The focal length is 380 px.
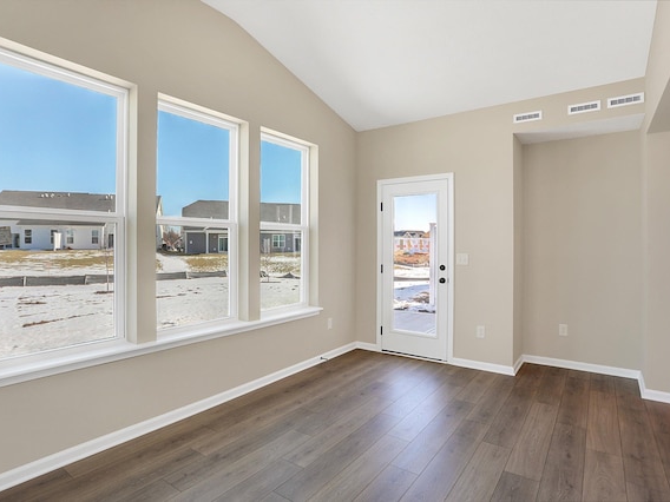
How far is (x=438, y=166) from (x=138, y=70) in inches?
124

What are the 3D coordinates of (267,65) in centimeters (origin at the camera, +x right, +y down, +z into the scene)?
(-65, -178, 361)

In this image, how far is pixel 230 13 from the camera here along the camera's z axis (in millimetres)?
3184

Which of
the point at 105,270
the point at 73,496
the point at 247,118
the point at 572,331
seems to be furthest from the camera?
the point at 572,331

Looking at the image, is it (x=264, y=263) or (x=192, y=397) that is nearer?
(x=192, y=397)

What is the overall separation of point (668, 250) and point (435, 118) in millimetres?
2507

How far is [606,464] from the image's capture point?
2353 millimetres

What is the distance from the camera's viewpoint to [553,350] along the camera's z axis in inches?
170

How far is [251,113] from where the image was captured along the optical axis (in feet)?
11.3

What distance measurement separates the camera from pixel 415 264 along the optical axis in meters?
4.56

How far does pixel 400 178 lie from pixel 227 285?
247 centimetres

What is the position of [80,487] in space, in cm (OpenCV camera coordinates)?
(-139, 129, 202)

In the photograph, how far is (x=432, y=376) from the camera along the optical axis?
389 cm

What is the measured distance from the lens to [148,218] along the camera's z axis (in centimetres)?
267

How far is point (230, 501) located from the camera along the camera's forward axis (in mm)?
1954

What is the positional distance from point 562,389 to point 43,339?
4193mm

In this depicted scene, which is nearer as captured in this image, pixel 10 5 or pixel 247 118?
pixel 10 5

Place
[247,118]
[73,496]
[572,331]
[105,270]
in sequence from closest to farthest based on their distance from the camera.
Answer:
1. [73,496]
2. [105,270]
3. [247,118]
4. [572,331]

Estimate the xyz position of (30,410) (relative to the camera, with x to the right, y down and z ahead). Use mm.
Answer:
(-1721, 901, 2081)

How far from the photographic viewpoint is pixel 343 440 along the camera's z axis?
8.50 feet

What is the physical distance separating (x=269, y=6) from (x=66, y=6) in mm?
1476

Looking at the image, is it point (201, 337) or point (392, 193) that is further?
point (392, 193)

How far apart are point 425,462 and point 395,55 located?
3296mm
